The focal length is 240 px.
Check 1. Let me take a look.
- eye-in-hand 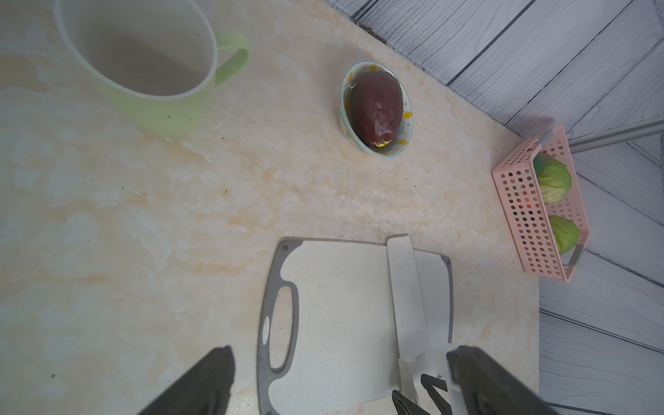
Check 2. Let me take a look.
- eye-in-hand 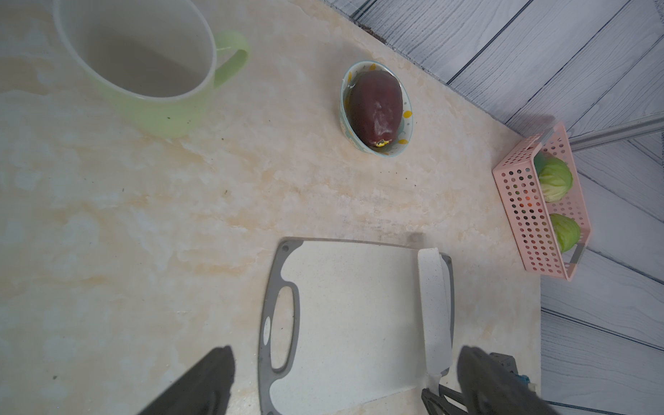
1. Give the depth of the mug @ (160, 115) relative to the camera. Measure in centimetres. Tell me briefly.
18 cm.
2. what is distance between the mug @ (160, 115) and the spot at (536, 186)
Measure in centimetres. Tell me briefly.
My estimate is 62 cm.
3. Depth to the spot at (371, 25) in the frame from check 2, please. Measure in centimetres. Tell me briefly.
Around 40 cm.
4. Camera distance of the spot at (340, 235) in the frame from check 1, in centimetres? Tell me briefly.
The camera is 34 cm from the spot at (340, 235) in the frame from check 1.
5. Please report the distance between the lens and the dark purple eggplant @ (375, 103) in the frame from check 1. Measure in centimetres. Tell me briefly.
The dark purple eggplant @ (375, 103) in the frame from check 1 sits about 30 cm away.
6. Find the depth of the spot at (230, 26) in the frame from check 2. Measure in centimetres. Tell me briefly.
I'd say 29 cm.
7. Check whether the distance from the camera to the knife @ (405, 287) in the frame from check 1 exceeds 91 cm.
nope
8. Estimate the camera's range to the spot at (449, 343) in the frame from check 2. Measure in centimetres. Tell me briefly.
Approximately 39 cm.
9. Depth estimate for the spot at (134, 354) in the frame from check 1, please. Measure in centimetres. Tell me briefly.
About 22 cm.
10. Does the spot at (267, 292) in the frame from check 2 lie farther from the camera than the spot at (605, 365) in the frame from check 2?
nope
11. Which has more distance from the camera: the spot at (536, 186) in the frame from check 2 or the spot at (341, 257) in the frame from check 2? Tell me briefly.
The spot at (536, 186) in the frame from check 2 is deeper.
